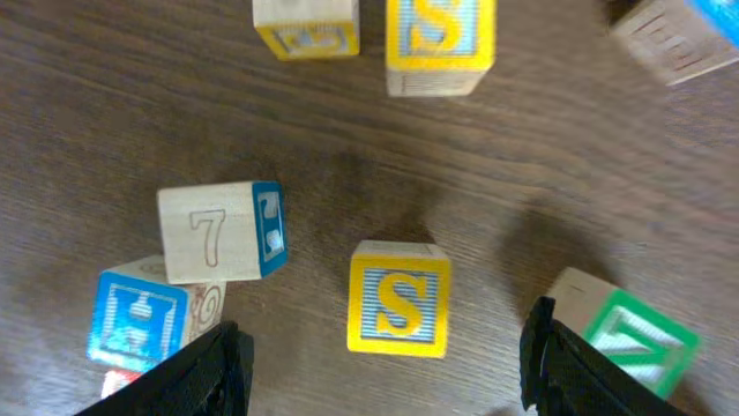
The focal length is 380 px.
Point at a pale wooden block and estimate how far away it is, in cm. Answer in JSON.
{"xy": [224, 237], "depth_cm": 11.5}
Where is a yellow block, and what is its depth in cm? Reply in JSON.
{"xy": [401, 270], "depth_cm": 11.2}
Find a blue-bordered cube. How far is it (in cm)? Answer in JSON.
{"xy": [152, 316], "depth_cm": 11.8}
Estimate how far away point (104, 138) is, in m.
0.148
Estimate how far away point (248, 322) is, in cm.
14.8
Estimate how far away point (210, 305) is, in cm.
13.6
